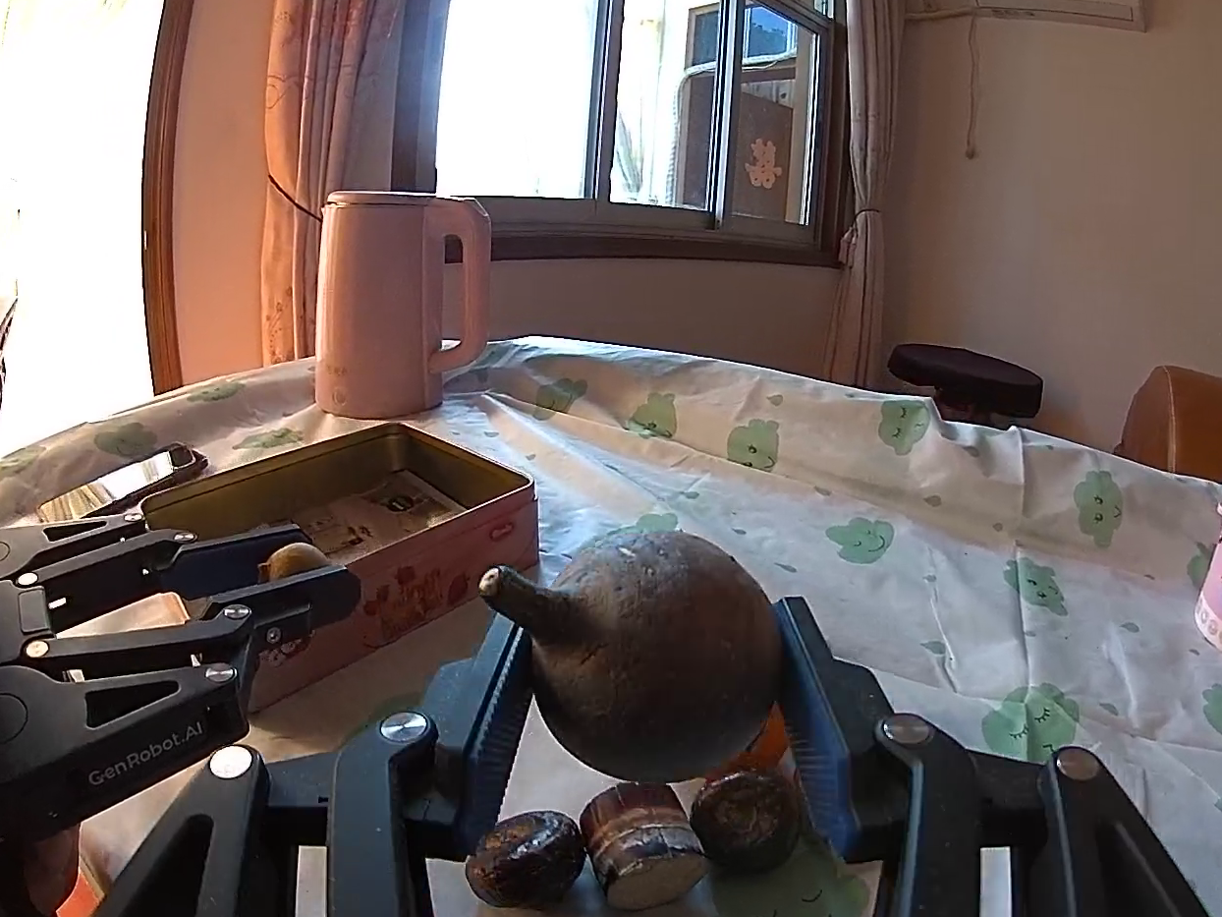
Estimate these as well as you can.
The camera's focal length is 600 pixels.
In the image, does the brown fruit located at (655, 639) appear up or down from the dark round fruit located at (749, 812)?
Up
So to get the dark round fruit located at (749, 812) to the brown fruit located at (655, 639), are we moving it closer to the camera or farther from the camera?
Closer
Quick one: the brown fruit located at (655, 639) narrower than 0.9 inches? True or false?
False
